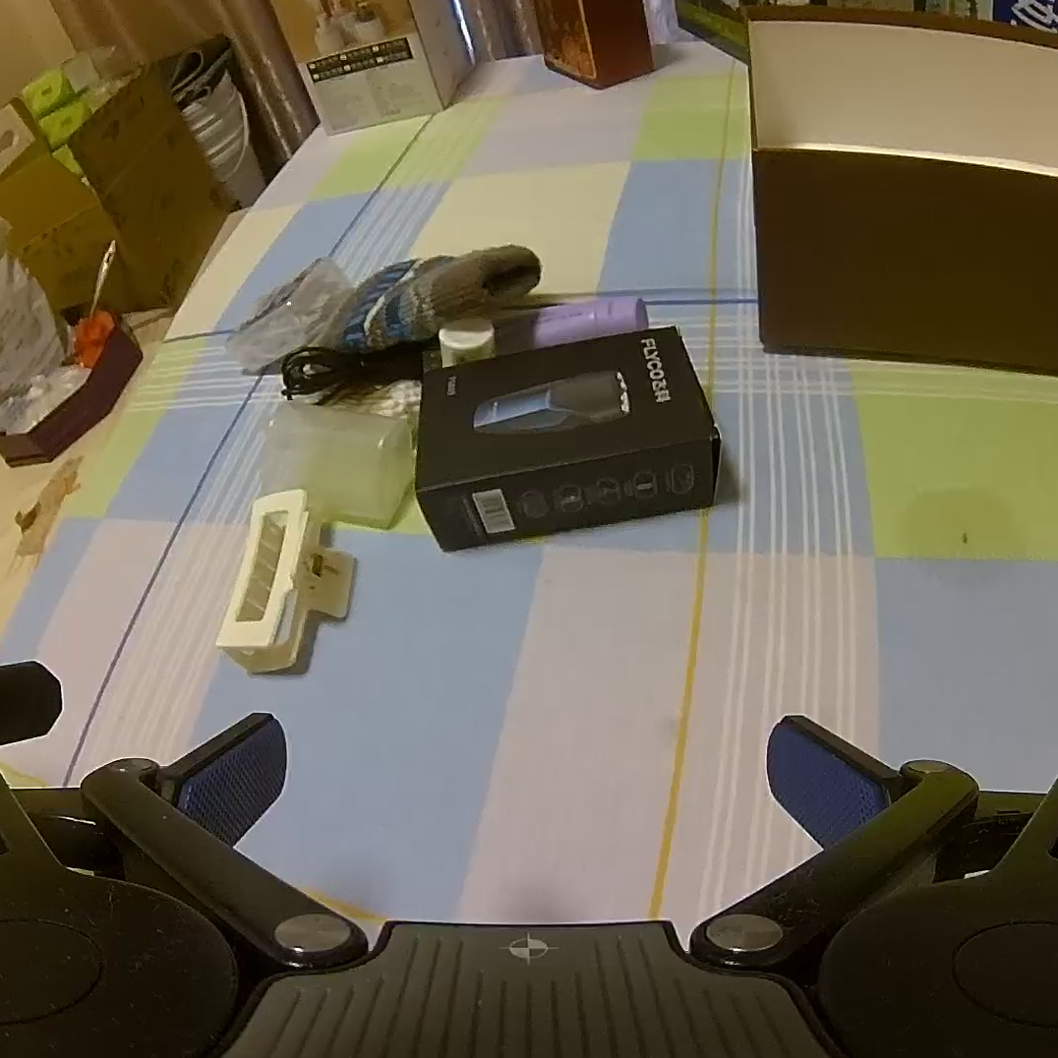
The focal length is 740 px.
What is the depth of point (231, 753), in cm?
10.3
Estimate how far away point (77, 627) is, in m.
0.37
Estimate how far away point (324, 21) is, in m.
0.55
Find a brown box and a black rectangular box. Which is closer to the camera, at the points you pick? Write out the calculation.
Brown box: at (984, 195), depth ≈ 24.8 cm
Black rectangular box: at (580, 435), depth ≈ 30.4 cm
Comparison: 24.8 < 30.4
Closer: brown box
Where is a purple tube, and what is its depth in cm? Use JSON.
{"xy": [629, 310], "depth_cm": 37.2}
